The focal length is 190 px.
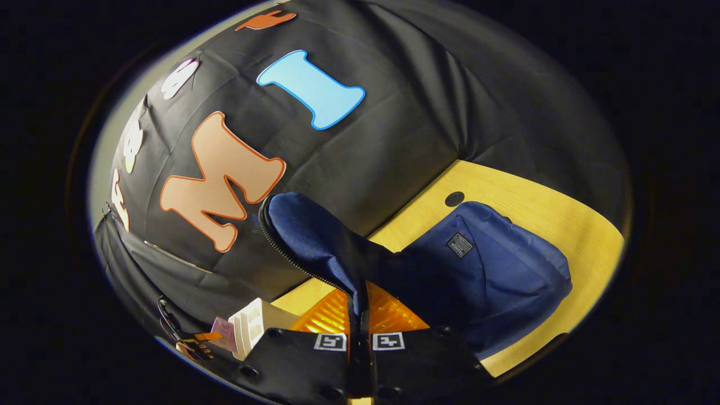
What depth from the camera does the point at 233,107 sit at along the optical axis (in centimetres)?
30.4

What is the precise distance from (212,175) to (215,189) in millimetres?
43

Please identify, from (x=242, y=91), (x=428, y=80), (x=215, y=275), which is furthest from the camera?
(x=215, y=275)

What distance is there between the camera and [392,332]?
2.86 inches

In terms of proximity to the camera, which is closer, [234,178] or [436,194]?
[234,178]

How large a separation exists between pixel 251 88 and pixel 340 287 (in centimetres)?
53.2

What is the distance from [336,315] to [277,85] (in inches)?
20.52

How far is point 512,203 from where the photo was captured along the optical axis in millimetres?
270

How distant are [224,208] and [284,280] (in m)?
0.354

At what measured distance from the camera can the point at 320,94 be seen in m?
0.351

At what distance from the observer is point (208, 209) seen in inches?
14.53

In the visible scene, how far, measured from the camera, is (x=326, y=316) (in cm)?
8.7

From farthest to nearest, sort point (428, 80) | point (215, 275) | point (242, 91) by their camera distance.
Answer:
point (215, 275) → point (428, 80) → point (242, 91)

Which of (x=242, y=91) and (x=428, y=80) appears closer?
(x=242, y=91)

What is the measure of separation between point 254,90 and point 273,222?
45.7 cm

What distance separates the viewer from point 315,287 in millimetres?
564

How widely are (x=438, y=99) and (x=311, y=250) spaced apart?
545 mm

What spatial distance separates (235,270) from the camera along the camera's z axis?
47.7 cm

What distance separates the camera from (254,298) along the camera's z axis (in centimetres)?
54.5

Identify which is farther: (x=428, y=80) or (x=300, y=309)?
(x=300, y=309)

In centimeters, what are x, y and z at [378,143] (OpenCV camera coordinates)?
(4.7, -18.5, 42.8)

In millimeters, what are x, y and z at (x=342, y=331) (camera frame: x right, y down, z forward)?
(-9, 74, 73)

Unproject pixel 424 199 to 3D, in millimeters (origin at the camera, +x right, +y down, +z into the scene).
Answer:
(186, -27, 495)
